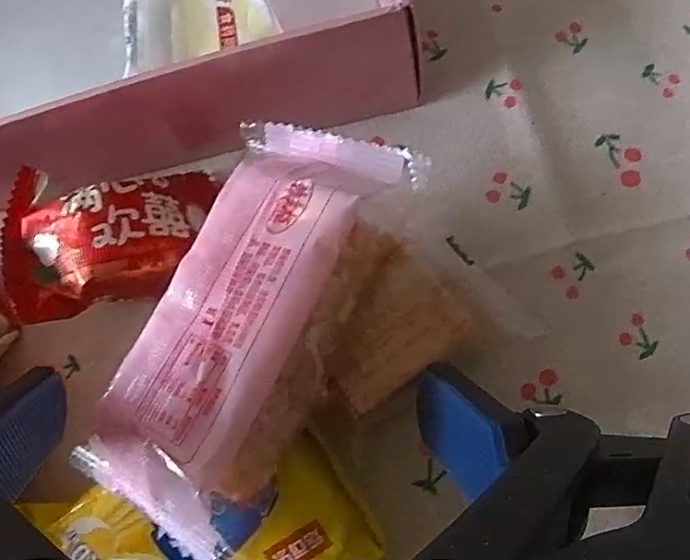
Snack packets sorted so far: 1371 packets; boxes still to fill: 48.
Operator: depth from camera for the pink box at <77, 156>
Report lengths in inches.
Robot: 7.9
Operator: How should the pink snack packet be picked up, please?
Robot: Gently, without crushing it.
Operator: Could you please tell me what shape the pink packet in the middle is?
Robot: It is roughly rectangular, with crimped ends.
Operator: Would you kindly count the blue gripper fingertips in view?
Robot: Two fingertips.
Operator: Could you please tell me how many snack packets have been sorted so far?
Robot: So far, 1371 packets have been sorted.
